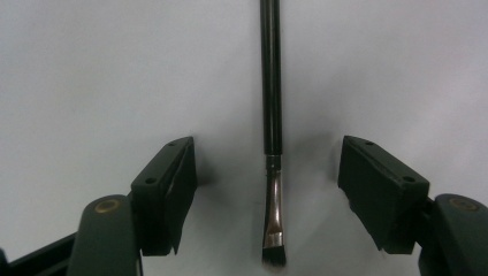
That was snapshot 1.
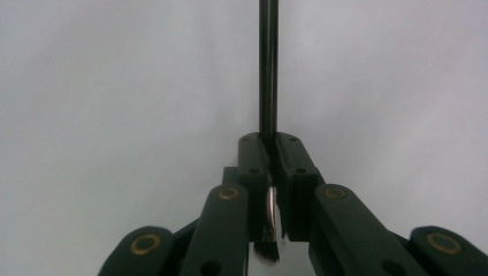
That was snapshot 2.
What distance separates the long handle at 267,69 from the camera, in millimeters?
88 millimeters
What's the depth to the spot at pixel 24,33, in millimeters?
117 millimeters
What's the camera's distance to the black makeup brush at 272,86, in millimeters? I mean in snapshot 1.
99 millimeters
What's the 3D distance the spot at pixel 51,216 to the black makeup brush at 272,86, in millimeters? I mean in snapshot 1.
110 millimeters
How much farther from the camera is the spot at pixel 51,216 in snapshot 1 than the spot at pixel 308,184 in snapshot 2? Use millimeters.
33 millimeters
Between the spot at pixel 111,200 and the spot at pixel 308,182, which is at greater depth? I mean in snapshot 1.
the spot at pixel 308,182
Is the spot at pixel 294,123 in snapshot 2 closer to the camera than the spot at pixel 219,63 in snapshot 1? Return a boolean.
false
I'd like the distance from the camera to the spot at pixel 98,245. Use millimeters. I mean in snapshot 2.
119 millimeters
